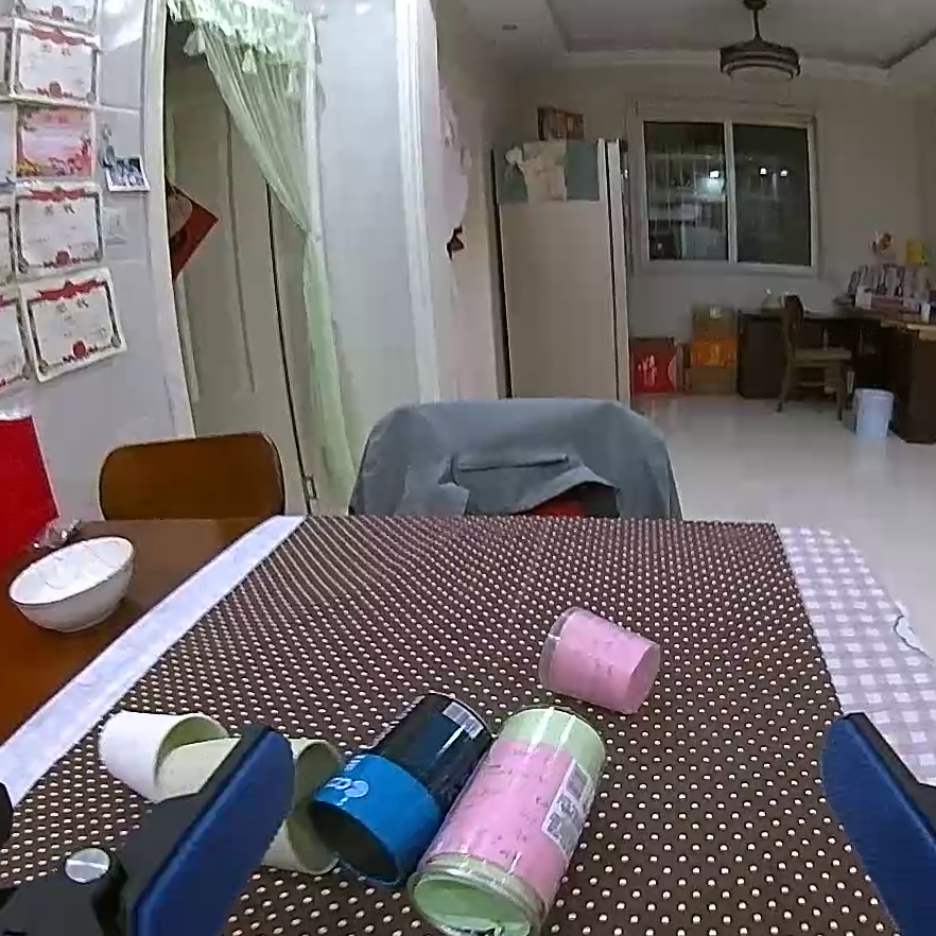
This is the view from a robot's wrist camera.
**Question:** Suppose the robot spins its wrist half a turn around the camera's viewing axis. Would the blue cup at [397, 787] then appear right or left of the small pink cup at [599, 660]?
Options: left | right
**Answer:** right

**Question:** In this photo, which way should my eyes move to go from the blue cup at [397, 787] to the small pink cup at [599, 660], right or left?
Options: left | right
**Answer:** right

